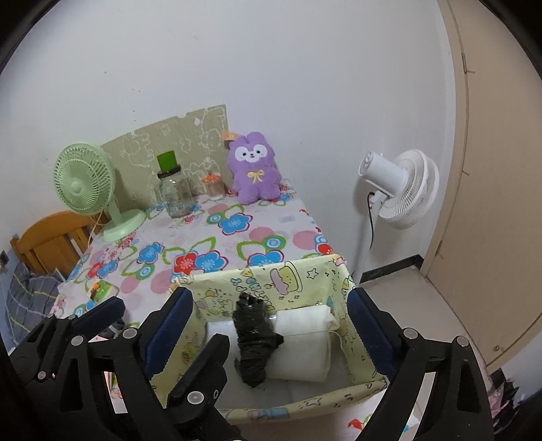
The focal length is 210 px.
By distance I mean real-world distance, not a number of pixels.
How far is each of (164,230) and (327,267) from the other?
1.504ft

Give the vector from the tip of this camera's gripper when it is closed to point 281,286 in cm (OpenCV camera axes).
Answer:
(1.3, 2.5, 10.5)

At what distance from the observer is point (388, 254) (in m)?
1.050

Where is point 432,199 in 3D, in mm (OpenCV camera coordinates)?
(480, -96, 473)

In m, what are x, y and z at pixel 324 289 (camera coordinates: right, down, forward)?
(0.067, 0.069, 0.243)

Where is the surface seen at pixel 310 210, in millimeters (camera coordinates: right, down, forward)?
(158, -85, 798)

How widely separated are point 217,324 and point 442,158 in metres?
1.174

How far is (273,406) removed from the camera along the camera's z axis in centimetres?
16.8

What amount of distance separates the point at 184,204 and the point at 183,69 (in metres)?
0.429

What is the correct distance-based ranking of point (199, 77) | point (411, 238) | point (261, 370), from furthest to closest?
point (411, 238)
point (199, 77)
point (261, 370)

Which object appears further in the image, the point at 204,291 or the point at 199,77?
the point at 199,77

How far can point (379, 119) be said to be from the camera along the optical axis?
62.4 cm

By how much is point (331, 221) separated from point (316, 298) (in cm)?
63.9

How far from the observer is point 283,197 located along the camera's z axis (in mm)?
578

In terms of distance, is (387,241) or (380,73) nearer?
(380,73)

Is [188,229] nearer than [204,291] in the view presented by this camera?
No

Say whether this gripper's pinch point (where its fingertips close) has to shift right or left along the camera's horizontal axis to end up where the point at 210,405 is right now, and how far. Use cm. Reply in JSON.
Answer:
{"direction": "left", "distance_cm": 2.3}

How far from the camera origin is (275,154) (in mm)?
657

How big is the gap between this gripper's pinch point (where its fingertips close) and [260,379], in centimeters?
11.7

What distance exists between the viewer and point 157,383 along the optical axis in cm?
12.8

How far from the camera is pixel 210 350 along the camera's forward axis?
87 millimetres

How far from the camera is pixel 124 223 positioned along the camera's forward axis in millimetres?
550

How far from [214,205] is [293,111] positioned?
39.0cm

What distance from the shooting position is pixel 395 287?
1.084m

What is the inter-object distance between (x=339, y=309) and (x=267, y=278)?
0.087 m

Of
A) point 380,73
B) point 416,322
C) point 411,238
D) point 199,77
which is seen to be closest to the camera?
point 199,77

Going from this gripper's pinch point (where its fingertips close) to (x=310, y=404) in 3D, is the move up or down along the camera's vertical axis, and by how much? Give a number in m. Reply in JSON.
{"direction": "down", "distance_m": 0.080}
